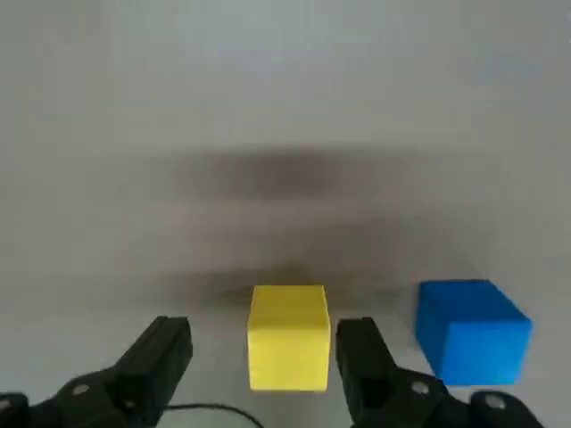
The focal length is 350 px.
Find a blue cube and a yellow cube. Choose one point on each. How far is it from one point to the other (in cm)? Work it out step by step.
Blue cube: at (473, 333), depth ~ 20.0 cm
Yellow cube: at (288, 323), depth ~ 20.1 cm
Difference across the image ~ 10.8 cm
Depth difference = 20.1 - 20.0 = 0.1 cm
Straight-line distance = sqrt(difference across the image**2 + depth difference**2) = sqrt(10.8**2 + 0.1**2) = 10.8 cm
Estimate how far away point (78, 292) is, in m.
0.24
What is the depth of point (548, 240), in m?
0.23
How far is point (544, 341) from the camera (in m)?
0.26
